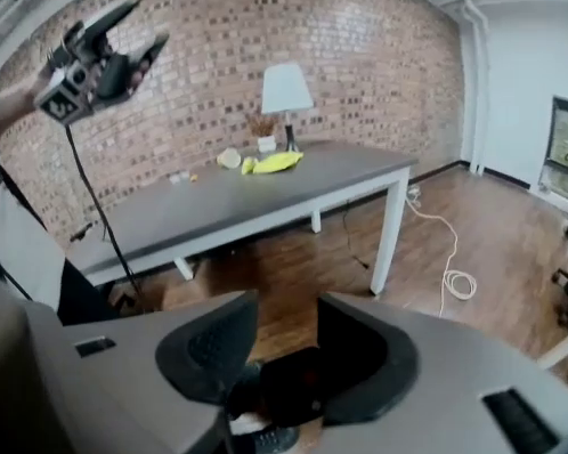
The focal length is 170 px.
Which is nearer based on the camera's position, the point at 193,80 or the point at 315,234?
the point at 193,80

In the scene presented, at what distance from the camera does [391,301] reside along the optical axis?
835mm

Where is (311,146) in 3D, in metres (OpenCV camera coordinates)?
(0.150, -0.423, 0.842)

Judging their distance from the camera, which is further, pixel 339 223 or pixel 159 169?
pixel 339 223

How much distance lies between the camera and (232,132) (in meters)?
1.012

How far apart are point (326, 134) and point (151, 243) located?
1329 millimetres

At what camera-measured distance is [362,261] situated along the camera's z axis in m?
1.111

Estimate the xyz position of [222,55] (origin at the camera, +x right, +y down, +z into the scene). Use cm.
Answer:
(-38.1, -105.2, 72.6)

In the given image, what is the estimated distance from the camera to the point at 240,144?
1067 millimetres

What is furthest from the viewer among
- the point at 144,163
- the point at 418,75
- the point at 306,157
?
the point at 418,75

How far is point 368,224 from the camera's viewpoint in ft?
4.617

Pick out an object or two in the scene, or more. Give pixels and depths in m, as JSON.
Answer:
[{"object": "white lamp", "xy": [285, 90], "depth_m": 0.524}, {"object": "yellow wrapper", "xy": [280, 161], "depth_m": 0.576}]

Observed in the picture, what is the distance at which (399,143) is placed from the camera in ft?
4.805

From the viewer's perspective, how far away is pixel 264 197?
1.303 feet

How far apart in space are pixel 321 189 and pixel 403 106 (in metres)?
1.773

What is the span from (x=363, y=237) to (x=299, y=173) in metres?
1.020

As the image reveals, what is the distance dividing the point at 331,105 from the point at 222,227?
4.205ft

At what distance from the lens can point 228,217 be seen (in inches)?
13.60
